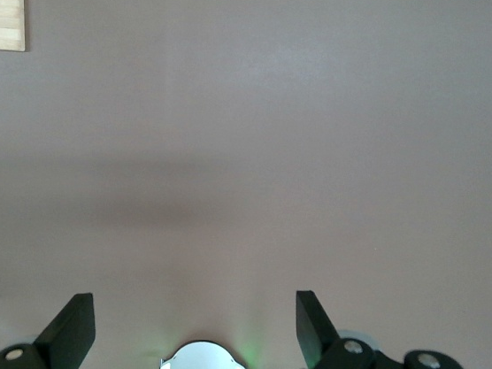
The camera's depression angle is 76°.
